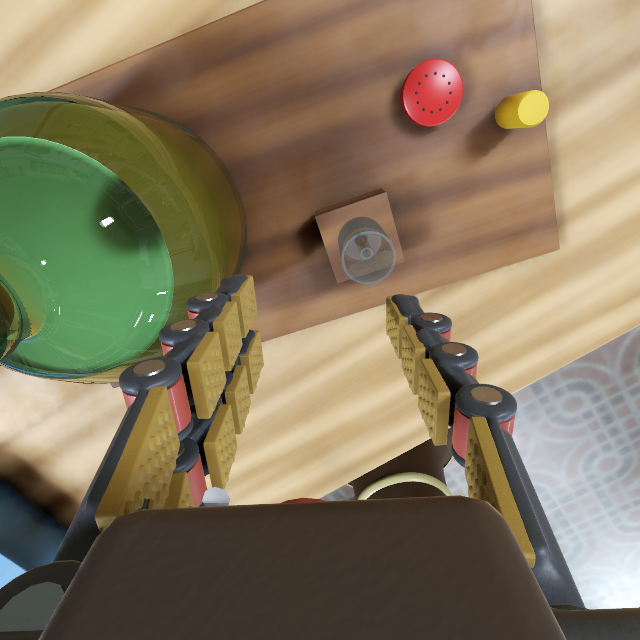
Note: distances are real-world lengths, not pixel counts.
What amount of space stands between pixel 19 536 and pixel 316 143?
1.758ft

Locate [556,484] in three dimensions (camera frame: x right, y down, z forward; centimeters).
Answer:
(92.0, 64.0, 162.0)

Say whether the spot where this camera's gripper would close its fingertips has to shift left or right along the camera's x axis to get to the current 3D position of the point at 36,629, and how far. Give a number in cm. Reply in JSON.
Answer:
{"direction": "left", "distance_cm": 3.3}

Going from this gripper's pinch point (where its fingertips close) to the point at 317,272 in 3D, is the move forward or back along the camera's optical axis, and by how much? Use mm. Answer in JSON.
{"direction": "forward", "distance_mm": 217}

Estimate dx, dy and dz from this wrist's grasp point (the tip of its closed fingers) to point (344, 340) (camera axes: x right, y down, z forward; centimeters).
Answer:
(2.4, 1.4, 25.8)

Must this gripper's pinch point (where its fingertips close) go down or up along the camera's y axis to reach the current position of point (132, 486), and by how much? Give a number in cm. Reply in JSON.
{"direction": "down", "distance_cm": 2.1}

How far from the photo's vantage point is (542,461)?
157.5cm

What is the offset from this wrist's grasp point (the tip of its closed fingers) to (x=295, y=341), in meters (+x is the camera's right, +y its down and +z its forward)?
(-0.026, 0.015, 0.259)

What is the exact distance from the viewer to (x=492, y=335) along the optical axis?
0.425 m

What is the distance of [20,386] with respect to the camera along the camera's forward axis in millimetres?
449

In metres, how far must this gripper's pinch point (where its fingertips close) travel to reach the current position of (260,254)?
0.228

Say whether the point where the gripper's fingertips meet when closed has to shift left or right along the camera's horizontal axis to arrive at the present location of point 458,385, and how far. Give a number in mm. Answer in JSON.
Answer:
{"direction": "right", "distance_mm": 38}

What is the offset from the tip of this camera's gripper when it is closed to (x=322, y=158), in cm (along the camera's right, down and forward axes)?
(0.1, -14.2, 17.8)

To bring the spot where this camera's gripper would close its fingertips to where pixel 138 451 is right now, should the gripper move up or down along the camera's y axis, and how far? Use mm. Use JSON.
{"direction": "down", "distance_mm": 17}

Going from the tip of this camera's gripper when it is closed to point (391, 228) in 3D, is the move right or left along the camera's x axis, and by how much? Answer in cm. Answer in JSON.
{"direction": "right", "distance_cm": 5.7}

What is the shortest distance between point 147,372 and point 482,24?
13.90 inches

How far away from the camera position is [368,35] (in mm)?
313

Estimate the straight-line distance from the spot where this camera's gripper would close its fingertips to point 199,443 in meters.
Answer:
0.065

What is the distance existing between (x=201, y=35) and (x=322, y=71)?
0.094m

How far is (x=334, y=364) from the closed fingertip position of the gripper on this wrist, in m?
0.273
